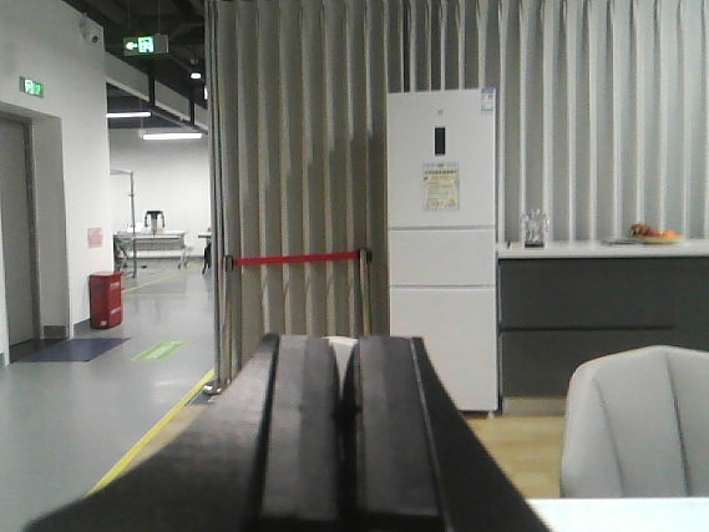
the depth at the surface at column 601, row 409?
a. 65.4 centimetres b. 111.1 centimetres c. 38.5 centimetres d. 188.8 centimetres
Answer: b.
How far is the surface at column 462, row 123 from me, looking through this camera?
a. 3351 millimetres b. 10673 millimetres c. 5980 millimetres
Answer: a.
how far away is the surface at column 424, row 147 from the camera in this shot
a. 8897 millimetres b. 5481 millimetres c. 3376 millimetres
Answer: c.
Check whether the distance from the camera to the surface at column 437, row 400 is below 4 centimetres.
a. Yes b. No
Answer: b.
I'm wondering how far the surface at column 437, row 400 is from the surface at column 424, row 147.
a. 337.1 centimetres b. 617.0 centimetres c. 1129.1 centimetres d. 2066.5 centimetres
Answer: a.
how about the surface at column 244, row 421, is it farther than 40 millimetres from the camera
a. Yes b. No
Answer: a.
